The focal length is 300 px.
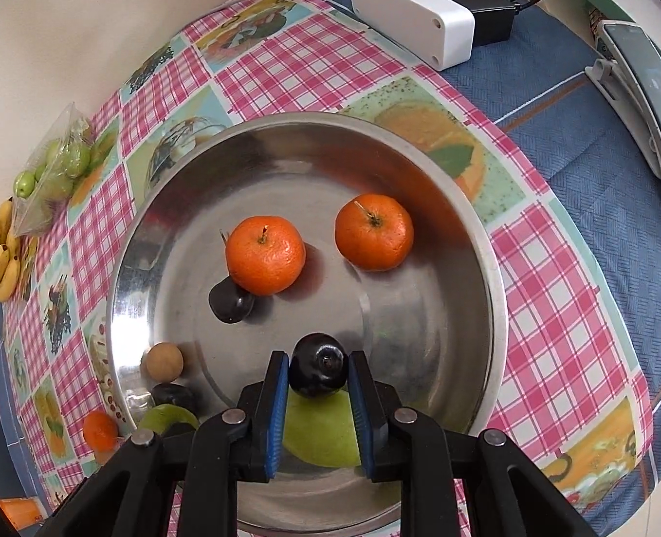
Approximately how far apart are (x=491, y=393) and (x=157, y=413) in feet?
0.517

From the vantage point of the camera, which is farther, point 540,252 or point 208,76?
point 208,76

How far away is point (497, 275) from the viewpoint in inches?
4.27

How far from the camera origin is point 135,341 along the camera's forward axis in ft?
0.572

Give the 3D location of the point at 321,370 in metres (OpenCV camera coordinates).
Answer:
(-0.004, 0.041, 0.115)

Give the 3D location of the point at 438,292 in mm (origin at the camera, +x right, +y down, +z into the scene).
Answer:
(53, 12, 140)

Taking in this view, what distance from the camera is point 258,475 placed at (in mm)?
60

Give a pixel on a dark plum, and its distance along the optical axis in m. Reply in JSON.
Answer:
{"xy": [319, 371], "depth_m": 0.115}

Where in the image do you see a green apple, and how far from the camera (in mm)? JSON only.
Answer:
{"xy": [323, 429], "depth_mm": 114}

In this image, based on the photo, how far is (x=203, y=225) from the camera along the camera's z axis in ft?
0.624

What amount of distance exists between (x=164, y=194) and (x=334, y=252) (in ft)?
0.391

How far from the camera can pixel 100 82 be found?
278mm

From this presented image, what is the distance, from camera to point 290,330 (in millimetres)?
164

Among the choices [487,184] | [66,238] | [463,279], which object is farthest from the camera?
[66,238]

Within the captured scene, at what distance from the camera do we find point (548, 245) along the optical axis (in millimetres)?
132

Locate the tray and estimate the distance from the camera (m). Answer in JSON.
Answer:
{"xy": [462, 222], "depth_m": 0.117}

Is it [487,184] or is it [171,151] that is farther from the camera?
[171,151]

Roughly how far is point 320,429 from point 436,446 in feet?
0.215

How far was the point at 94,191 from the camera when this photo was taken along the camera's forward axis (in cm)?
25.1

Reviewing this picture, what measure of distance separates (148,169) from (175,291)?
5.06 inches
